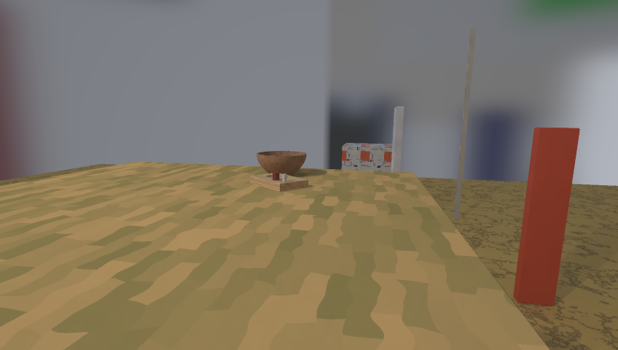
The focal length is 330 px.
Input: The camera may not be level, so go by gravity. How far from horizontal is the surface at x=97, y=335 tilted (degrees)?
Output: 0
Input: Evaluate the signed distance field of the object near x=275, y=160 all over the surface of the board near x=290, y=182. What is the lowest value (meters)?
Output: 0.013
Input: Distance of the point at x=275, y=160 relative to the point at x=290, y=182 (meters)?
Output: 0.096
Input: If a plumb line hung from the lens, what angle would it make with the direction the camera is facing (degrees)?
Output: 80
